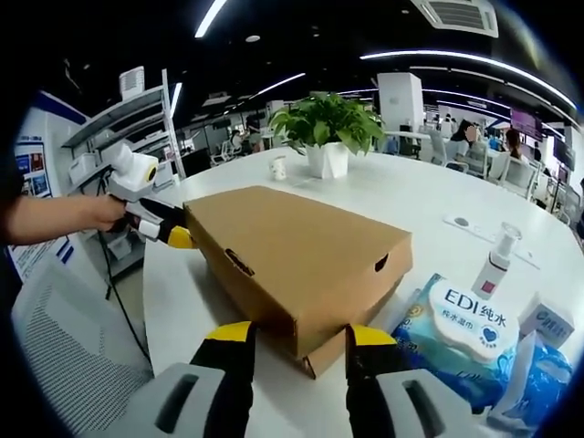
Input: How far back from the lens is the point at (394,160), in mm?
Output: 847 mm
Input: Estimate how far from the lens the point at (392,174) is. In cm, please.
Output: 63.3 cm
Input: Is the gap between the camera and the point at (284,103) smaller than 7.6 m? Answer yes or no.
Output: yes
